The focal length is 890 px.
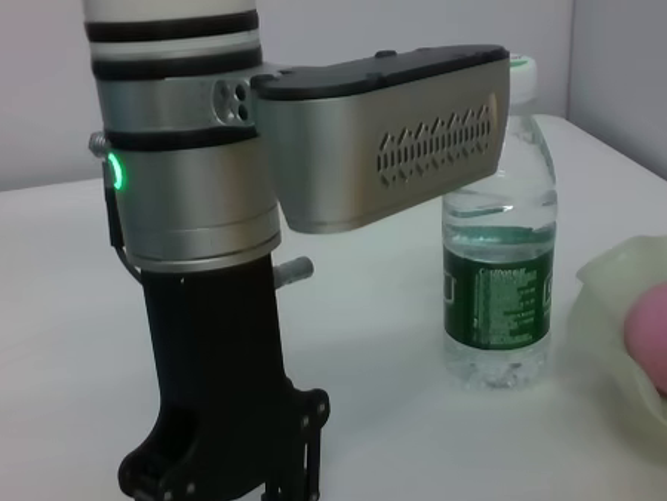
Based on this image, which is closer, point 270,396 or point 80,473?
point 270,396

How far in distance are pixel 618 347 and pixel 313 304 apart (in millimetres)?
212

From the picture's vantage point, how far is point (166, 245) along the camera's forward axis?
311 millimetres

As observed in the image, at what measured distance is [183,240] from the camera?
310 mm

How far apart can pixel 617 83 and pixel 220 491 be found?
2.080 ft

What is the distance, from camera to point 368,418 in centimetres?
49.0

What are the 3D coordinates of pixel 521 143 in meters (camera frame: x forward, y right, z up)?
(0.454, 0.095, 0.054)

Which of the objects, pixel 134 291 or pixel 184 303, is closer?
pixel 184 303

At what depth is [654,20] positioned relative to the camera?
755 mm

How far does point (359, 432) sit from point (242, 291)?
18.6 centimetres

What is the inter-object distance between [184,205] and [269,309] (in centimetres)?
5.2

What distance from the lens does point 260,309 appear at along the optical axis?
0.327 metres

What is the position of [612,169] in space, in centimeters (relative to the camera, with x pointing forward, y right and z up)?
(78.9, 24.6, 7.1)

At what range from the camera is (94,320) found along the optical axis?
0.604 m

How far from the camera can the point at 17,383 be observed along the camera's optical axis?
1.782 ft

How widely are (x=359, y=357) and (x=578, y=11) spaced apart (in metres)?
0.503

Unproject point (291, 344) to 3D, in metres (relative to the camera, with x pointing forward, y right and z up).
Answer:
(0.565, -0.027, -0.059)

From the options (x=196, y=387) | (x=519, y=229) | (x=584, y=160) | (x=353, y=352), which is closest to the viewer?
(x=196, y=387)

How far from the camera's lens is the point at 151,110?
0.297m

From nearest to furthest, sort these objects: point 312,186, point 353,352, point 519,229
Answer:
point 312,186 → point 519,229 → point 353,352

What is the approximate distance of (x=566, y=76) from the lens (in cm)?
92.8

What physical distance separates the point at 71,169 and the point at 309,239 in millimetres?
268

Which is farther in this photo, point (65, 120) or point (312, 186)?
point (65, 120)
